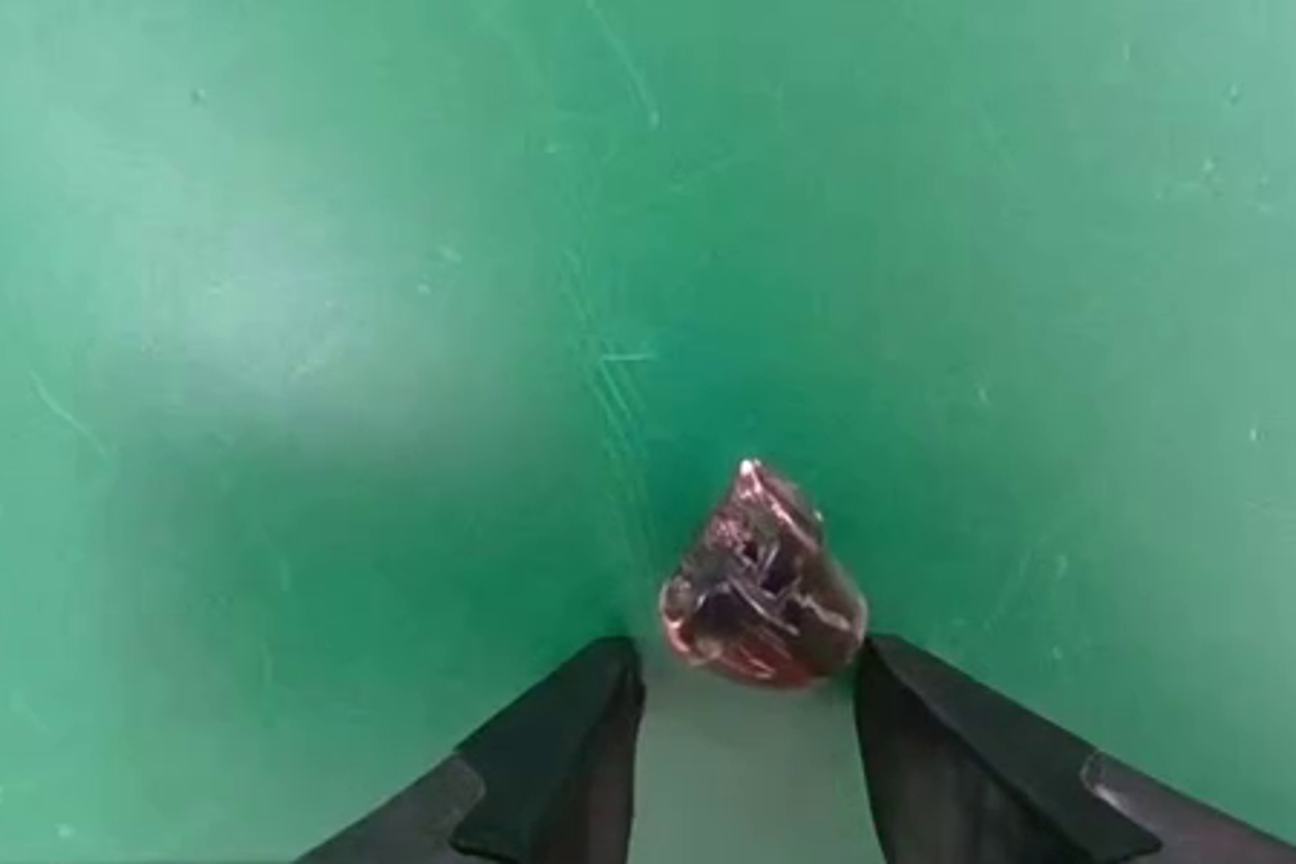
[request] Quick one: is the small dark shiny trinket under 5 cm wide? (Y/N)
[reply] Y
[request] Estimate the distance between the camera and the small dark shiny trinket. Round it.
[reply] Approximately 10 cm
